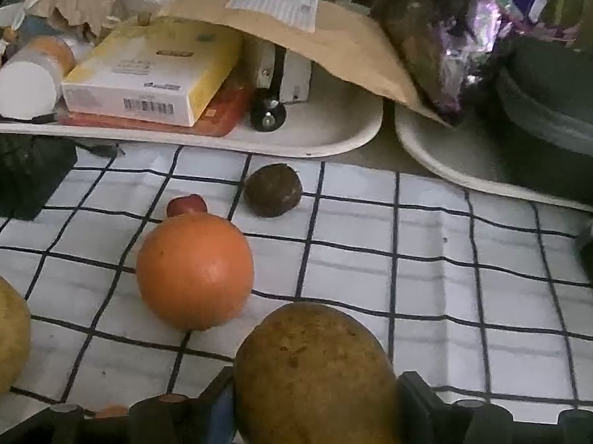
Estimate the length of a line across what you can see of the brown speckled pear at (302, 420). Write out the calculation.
Real span: about 4.1 cm
Edge pixels: (241, 435), (398, 397)
Span in pixels = sqrt((398 - 241)^2 + (435 - 397)^2) = 162 px
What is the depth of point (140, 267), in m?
0.203
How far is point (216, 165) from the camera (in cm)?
30.0
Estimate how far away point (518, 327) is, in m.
0.235
